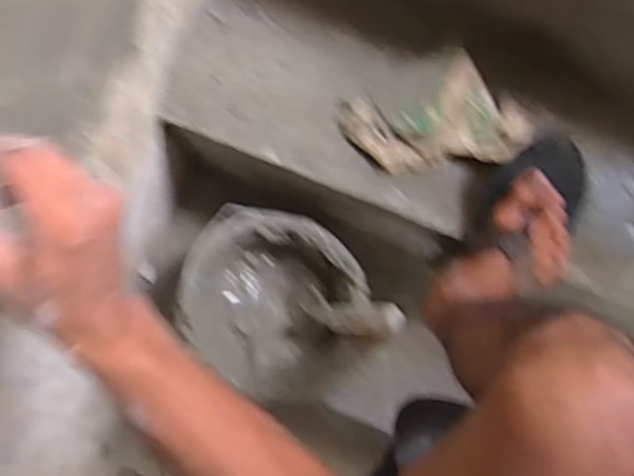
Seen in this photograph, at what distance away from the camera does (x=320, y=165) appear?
0.823 metres

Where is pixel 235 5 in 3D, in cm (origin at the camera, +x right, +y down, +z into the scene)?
(-10.8, -30.8, 83.6)

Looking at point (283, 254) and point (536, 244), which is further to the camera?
point (283, 254)

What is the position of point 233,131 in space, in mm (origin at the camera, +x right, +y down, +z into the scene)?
(-109, -138, 821)

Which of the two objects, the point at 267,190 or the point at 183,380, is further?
the point at 267,190

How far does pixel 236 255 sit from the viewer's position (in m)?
0.983

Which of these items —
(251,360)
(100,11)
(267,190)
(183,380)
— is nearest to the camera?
(183,380)

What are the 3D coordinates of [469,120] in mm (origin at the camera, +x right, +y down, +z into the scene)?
(190, -146, 785)

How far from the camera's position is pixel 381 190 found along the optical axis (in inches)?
32.08

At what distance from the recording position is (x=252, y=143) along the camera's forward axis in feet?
2.701

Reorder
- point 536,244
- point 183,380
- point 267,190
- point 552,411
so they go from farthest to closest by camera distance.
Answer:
point 267,190
point 536,244
point 183,380
point 552,411

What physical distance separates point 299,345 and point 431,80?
0.435 metres

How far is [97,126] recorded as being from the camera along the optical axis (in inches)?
26.05

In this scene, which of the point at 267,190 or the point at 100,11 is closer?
the point at 100,11

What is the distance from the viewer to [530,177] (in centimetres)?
73.1

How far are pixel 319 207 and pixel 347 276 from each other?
0.213 m

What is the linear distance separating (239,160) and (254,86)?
0.892 feet

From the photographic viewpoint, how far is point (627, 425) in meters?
0.355

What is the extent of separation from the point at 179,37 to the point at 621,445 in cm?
65.9

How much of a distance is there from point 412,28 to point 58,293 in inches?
24.39

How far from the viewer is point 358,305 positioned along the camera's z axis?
0.858m

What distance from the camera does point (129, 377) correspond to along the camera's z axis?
39.2 centimetres

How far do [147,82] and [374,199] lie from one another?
12.33 inches
